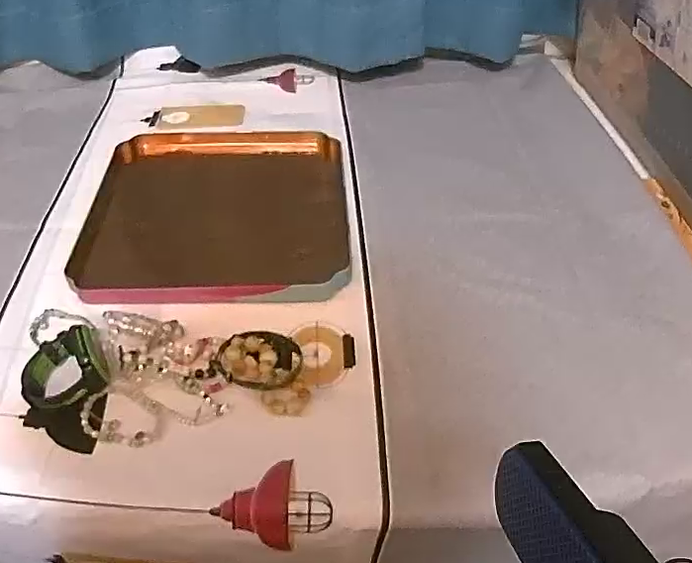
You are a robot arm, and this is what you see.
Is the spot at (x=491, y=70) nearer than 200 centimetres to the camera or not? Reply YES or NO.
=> YES.
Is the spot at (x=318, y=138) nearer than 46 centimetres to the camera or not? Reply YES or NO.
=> NO.
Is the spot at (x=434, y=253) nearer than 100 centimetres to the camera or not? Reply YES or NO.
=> YES.
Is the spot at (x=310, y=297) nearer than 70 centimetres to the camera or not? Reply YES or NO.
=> YES.
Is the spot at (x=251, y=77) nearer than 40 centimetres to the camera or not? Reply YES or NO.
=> NO.
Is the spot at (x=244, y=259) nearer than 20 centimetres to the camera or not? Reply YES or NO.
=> NO.
